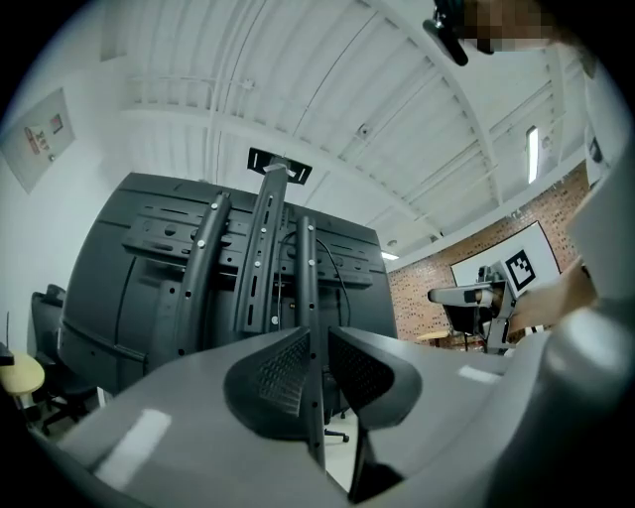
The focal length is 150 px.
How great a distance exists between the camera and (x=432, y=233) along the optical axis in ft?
8.962

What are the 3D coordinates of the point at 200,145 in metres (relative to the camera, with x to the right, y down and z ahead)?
(-1.305, -1.236, 1.204)

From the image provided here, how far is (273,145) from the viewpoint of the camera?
125.4 centimetres

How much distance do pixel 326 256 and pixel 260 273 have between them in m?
0.182

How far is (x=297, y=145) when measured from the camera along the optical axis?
1300 millimetres

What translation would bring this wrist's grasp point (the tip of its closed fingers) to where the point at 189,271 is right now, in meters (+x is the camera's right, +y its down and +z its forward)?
(-0.224, -0.025, 0.097)

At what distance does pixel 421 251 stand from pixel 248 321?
395.3 cm

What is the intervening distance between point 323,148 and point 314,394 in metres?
1.894

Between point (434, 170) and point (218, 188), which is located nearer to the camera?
point (218, 188)

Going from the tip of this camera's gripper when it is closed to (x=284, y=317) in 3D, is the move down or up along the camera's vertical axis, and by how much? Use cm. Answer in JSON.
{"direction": "down", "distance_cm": 9.7}

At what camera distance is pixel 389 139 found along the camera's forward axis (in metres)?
1.308

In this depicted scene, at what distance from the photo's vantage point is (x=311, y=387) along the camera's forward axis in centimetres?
20.9

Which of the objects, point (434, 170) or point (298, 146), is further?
point (434, 170)

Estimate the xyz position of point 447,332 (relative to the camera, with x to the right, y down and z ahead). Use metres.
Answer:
(2.414, 1.442, 2.044)

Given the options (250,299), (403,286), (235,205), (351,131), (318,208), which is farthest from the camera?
(403,286)

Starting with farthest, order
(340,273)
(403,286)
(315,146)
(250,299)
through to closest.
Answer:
(403,286) → (315,146) → (340,273) → (250,299)

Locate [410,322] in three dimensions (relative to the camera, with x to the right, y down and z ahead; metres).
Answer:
(2.223, 1.627, 3.050)

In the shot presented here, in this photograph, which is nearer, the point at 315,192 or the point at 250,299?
the point at 250,299

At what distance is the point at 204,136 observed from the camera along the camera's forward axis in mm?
1128

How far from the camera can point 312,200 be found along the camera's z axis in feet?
7.109

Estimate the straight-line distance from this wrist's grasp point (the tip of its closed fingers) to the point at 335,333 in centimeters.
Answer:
1.3

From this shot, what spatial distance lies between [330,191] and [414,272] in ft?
9.402

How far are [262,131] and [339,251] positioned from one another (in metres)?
1.479

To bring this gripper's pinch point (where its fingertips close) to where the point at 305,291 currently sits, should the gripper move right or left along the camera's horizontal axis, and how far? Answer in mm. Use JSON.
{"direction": "left", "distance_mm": 31}

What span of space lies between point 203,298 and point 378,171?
2.125 m

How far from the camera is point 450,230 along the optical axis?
8.961 feet

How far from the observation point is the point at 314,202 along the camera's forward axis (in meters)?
2.200
